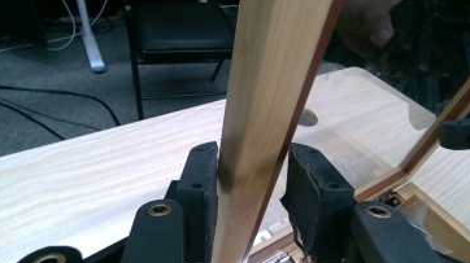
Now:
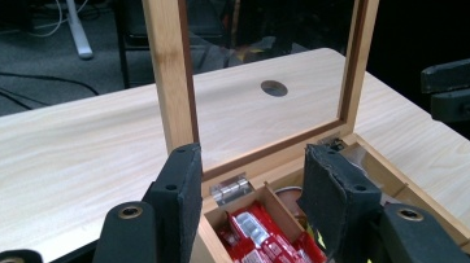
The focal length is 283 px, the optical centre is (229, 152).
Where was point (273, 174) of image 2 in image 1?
hidden
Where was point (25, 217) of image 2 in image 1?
out of view
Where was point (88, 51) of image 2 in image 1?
[101, 64]
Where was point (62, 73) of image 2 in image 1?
[75, 87]
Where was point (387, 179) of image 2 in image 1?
[456, 242]
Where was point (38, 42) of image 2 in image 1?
[51, 55]
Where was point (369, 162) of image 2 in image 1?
[432, 221]
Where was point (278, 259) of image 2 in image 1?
out of view
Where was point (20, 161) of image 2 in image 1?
[16, 214]
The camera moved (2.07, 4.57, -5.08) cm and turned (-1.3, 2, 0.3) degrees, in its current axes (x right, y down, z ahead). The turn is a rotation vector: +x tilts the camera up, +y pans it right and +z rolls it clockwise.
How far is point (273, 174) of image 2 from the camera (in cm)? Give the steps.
Same point in image 1: hidden, so can't triangulate
Depth ≈ 27.2 cm
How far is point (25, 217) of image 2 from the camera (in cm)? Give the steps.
Same point in image 1: out of view, so can't triangulate
Depth ≈ 27.8 cm
